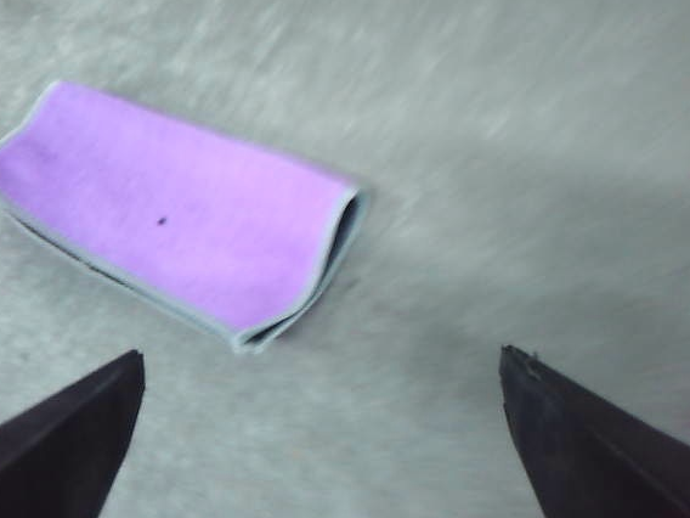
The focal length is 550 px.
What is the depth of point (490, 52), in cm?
31.6
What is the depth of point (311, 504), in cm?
25.0
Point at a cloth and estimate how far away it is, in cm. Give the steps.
Position in the image: (227, 230)
Endpoints: (117, 280), (201, 128)
Size in pixels = √((201 − 117)² + (280 − 128)²) = 174 px
True size ≈ 10.5 cm
Distance = focal length × true size ÷ size in pixels = 550 × 10.5 ÷ 174 = 33.2 cm
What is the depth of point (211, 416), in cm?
28.1
